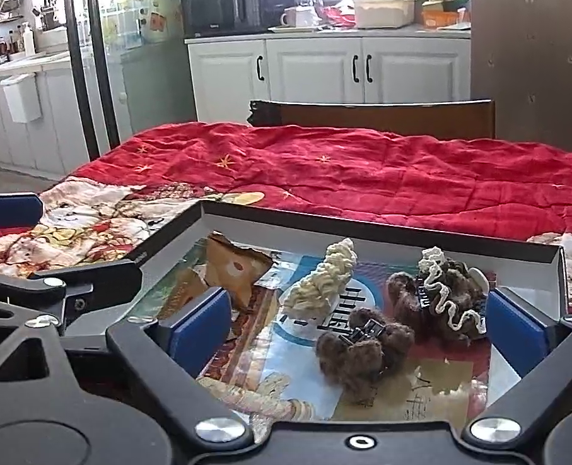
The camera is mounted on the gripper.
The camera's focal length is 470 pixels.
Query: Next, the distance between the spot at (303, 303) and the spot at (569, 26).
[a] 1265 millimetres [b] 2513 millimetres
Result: a
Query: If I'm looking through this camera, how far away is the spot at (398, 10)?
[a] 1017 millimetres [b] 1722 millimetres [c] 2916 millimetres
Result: b
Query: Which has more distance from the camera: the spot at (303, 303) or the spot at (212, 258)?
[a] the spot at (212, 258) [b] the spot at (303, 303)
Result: a
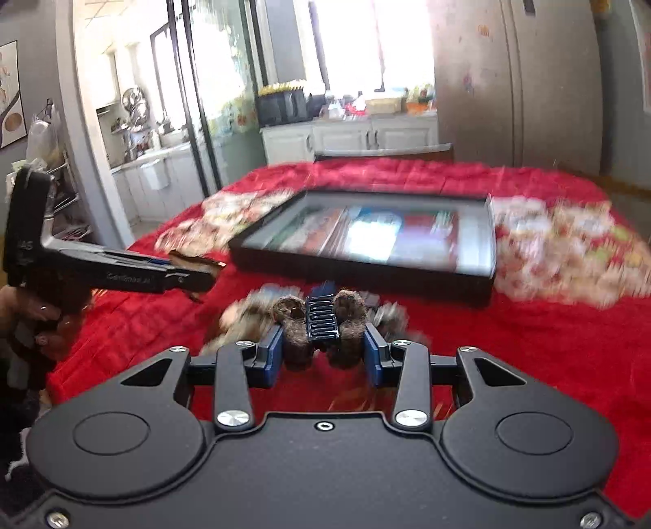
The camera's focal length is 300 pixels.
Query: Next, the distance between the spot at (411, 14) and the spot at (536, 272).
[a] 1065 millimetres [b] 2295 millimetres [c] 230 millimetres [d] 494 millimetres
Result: b
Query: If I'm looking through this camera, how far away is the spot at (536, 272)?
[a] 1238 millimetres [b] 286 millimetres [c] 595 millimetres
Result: b
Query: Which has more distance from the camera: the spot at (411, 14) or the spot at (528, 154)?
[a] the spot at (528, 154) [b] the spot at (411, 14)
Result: b
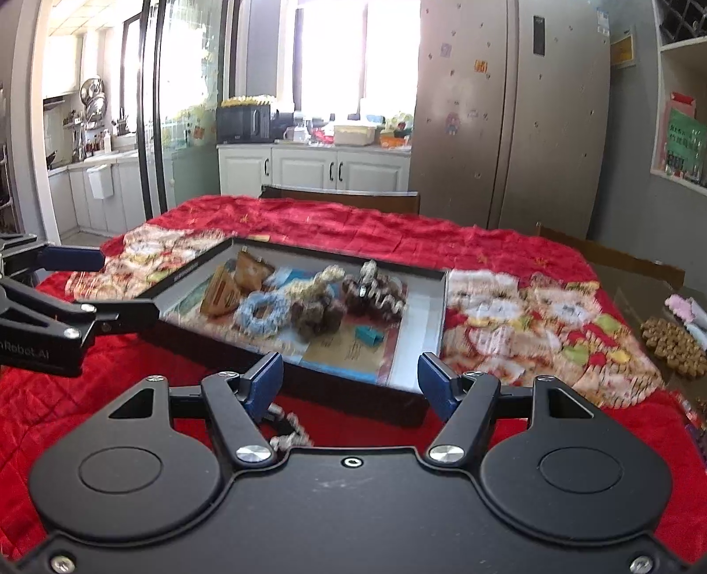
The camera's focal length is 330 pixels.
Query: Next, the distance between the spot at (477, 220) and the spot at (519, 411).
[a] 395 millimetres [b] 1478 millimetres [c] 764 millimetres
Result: b
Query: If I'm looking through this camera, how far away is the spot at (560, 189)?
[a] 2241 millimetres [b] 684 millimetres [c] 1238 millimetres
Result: c
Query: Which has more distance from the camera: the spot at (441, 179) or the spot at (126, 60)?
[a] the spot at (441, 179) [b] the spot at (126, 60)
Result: b
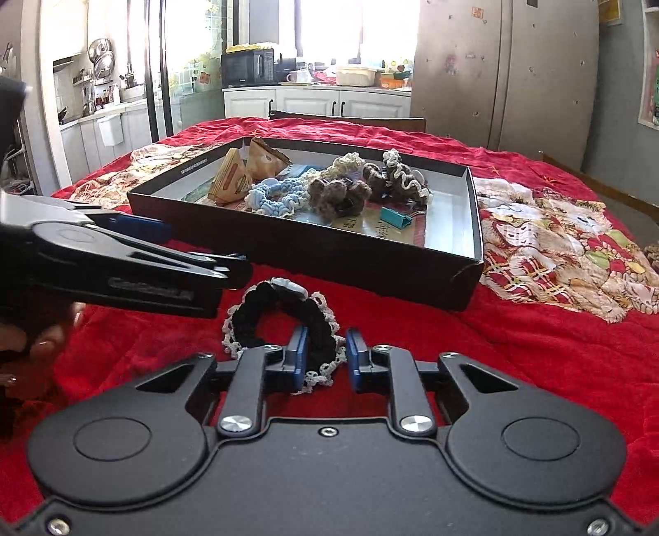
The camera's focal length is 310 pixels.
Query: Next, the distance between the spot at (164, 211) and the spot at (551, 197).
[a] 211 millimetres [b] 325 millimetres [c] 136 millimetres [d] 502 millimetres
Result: d
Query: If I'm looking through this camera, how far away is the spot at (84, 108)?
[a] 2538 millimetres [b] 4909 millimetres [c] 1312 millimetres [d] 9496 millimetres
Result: a
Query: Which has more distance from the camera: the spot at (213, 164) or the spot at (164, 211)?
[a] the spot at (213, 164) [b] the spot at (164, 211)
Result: a
